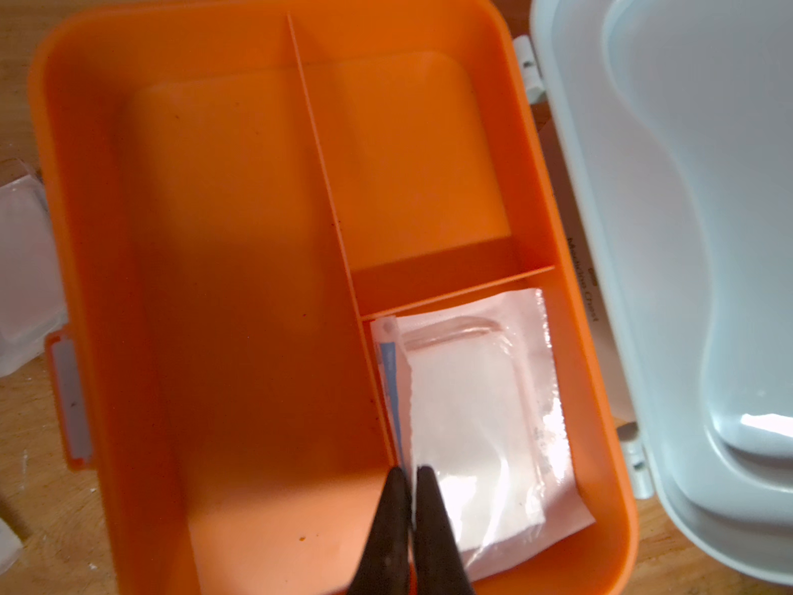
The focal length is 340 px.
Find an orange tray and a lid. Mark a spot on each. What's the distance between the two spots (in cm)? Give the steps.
Orange tray: pixel (295, 168), depth ≈ 13.1 cm
Lid: pixel (721, 107), depth ≈ 11.8 cm
Gap across the image ≈ 15.4 cm
Depth gap = 13.1 − 11.8 = 1.3 cm
Straight-line distance = √(gap across the image² + depth gap²) = √(15.4² + 1.3²) = 15.5 cm
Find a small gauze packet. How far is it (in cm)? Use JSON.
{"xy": [517, 512], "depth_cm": 13.2}
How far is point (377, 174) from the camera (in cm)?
13.6
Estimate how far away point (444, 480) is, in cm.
12.8
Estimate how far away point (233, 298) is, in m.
0.125
